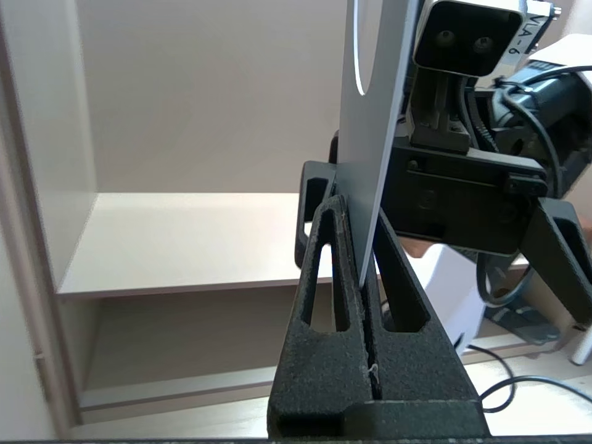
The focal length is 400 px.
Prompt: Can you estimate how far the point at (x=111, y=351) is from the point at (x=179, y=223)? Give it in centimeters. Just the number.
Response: 39.2

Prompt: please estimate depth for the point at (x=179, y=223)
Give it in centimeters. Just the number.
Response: 108.3

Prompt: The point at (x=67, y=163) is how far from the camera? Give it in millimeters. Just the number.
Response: 872

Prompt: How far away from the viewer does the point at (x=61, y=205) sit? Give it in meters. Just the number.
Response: 0.822

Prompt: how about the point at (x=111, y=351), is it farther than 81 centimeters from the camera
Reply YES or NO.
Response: YES.

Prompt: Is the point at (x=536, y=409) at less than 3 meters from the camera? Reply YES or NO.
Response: YES.

